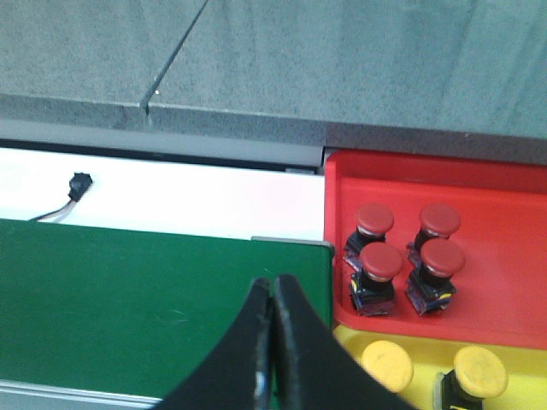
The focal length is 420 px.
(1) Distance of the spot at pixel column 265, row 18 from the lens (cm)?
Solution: It's about 69.9 cm away.
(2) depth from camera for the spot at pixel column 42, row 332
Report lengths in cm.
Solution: Maybe 33.1 cm.
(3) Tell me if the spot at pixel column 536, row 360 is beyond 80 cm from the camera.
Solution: no
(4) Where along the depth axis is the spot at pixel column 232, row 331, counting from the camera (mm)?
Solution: Close to 84 mm.
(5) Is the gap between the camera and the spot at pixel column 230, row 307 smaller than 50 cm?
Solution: yes
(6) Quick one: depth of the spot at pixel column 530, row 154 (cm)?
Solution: Approximately 49.5 cm.
